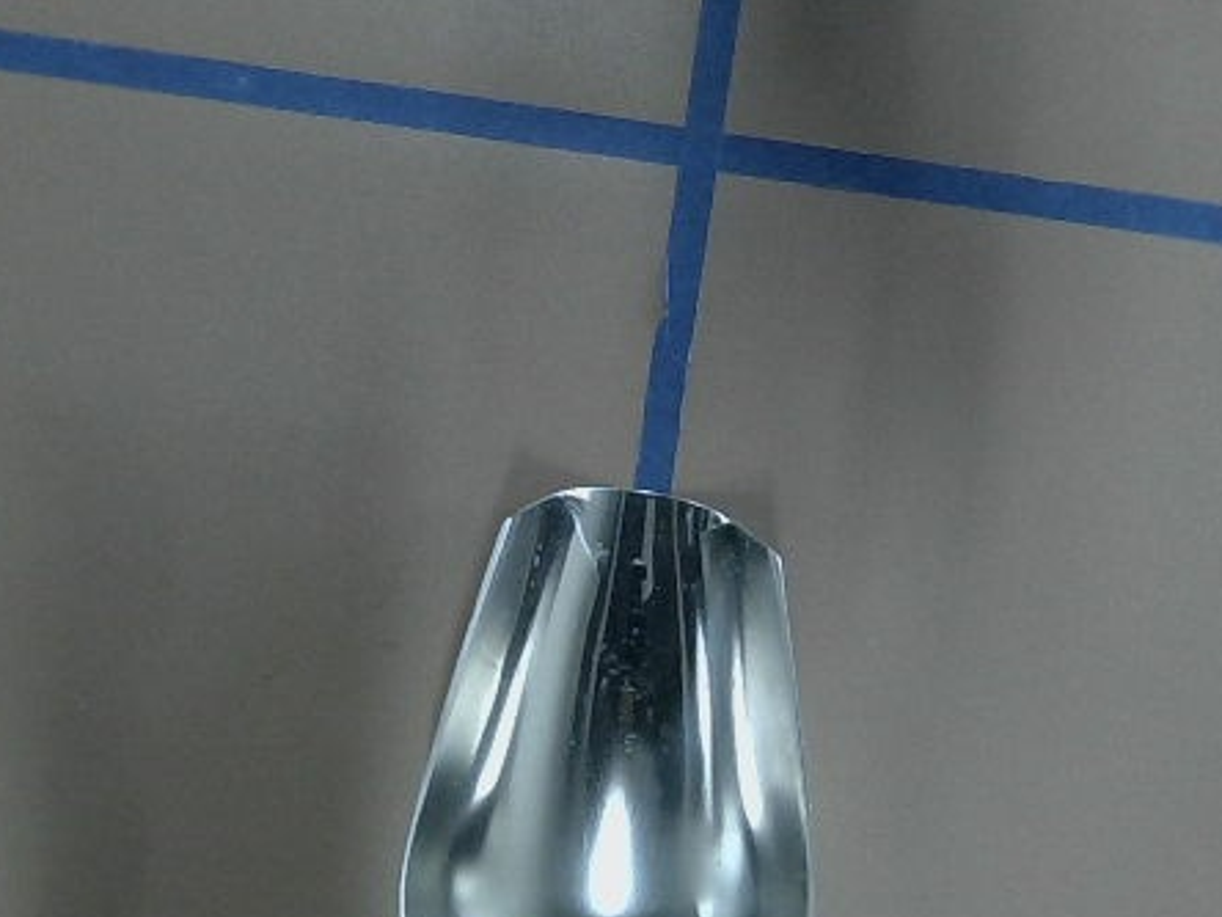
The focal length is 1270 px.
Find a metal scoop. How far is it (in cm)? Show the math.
Location: (609, 901)
Edges: (403, 877), (807, 877)
Apparent size = 807 - 403 = 404 px
Actual size ~ 9.9 cm
Distance = focal length * actual size / apparent size = 1270 * 9.9 / 404 = 31.1 cm
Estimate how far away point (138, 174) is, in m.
0.326
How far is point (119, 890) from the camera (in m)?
0.335
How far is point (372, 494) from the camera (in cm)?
33.2
